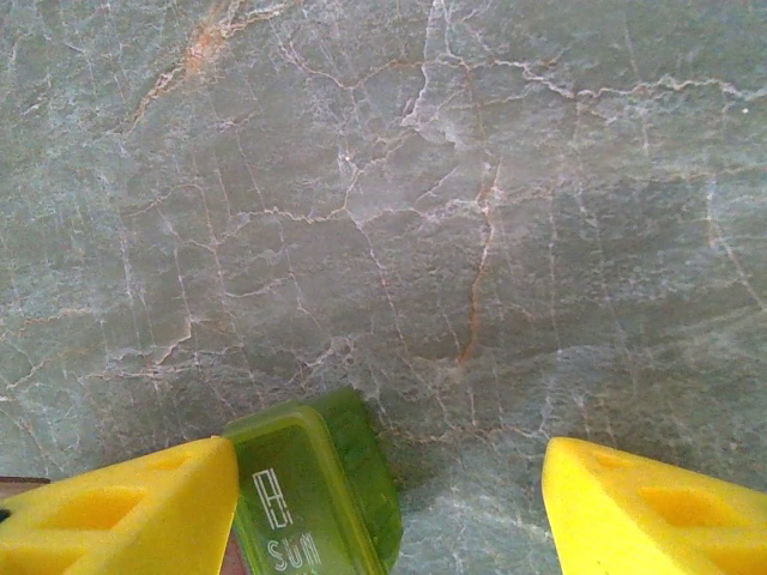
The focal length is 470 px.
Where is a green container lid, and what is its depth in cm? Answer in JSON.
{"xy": [318, 508], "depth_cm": 8.8}
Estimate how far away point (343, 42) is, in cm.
10.4
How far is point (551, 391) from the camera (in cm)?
9.3
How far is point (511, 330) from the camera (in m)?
0.095
